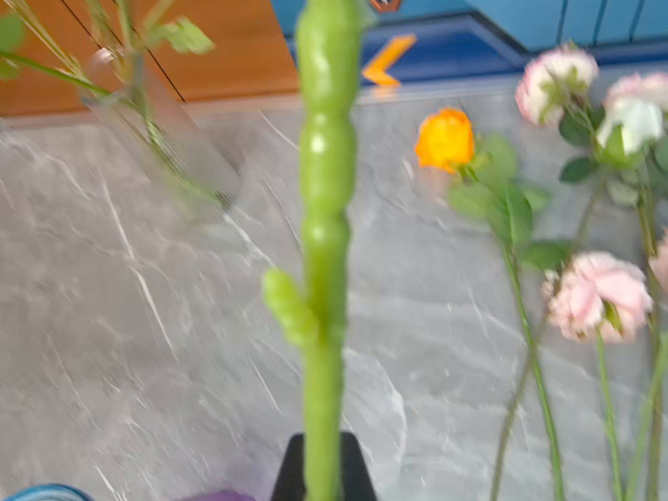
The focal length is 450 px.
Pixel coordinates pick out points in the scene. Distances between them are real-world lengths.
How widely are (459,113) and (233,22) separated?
30.0 cm

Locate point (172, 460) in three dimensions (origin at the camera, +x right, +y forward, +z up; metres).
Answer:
(-0.154, 0.448, -0.183)

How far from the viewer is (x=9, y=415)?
0.51 metres

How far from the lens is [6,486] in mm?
480

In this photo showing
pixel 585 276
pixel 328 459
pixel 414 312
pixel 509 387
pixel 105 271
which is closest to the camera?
pixel 328 459

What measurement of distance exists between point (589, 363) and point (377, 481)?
198mm

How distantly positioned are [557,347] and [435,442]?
0.423 feet

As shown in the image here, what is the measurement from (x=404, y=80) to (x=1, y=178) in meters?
0.64

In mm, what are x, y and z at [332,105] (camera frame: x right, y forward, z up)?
(0, 55, 17)

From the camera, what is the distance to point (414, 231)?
18.85 inches

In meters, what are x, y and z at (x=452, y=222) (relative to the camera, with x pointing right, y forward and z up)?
(0.122, 0.473, 0.030)

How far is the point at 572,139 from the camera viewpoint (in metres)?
0.47

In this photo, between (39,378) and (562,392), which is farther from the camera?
(39,378)

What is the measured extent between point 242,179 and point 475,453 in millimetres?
377

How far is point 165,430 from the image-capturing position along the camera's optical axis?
0.46 metres

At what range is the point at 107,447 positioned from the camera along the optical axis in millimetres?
469

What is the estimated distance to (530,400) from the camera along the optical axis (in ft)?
1.29

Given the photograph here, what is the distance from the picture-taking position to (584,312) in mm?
366

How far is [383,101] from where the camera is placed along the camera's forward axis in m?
0.56

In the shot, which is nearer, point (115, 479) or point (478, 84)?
point (115, 479)

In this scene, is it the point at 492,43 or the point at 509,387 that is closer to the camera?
the point at 509,387

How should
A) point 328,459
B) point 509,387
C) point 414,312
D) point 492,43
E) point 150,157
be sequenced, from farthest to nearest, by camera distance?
point 492,43 → point 150,157 → point 414,312 → point 509,387 → point 328,459

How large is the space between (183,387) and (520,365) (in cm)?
32.4
